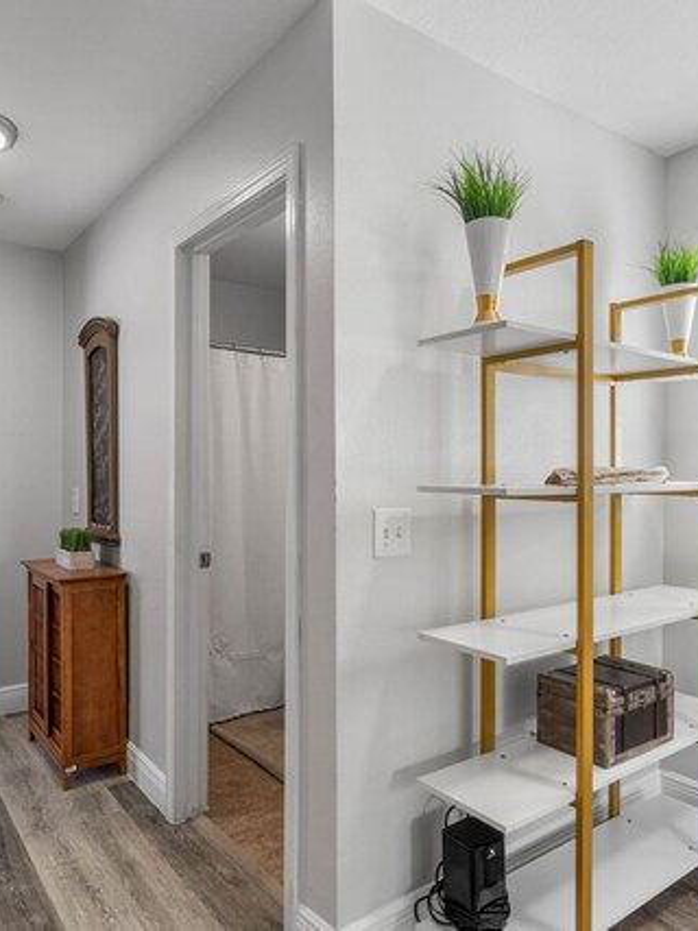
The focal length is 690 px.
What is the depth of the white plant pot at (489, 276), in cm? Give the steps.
Endpoints: (487, 216), (487, 323)
Real span ≈ 27.5 cm
Apparent span = 323 − 216 = 107 px
Depth = focal length × real span / apparent span = 690 × 27.5 / 107 = 177.3 cm
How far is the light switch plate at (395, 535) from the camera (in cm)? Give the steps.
Endpoints: (392, 507), (392, 557)
Real span ≈ 13.5 cm
Apparent span = 557 − 507 = 50 px
Depth = focal length × real span / apparent span = 690 × 13.5 / 50 = 186.3 cm
